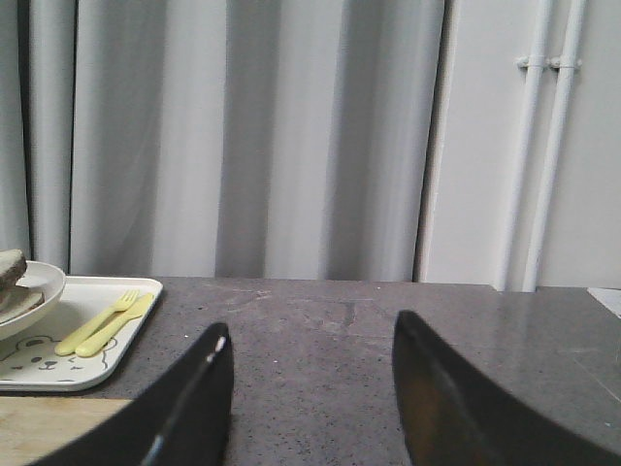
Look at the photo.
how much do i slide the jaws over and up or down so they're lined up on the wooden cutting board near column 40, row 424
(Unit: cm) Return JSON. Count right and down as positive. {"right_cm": -21.7, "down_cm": 21.4}
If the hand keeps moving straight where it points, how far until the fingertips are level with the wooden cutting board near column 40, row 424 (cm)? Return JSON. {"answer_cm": 20.2}
